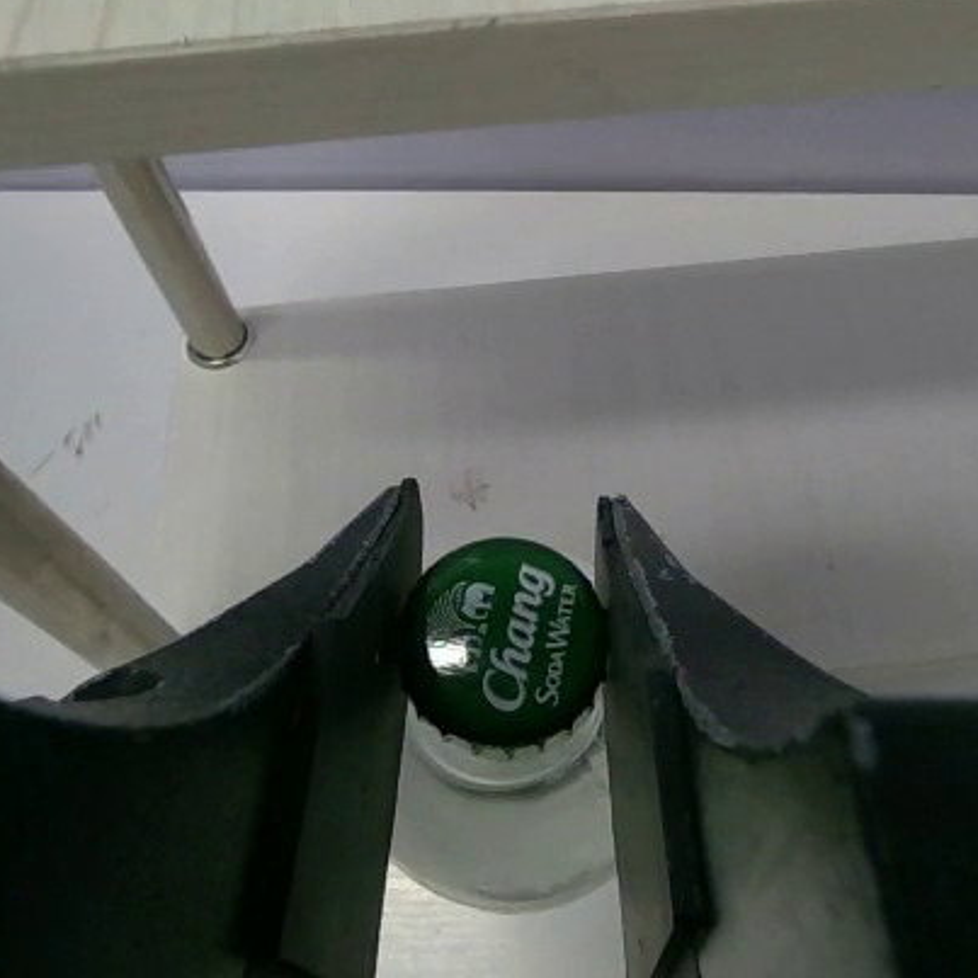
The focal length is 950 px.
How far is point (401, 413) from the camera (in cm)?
40.8
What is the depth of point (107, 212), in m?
0.57
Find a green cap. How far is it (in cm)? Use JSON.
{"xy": [501, 620], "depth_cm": 12.0}
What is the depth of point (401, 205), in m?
0.56
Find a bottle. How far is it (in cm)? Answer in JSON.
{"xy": [501, 789], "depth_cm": 14.6}
